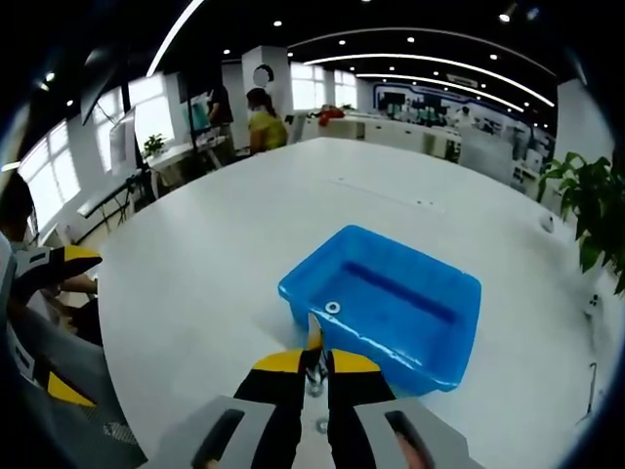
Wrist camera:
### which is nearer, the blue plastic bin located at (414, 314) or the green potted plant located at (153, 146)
The blue plastic bin

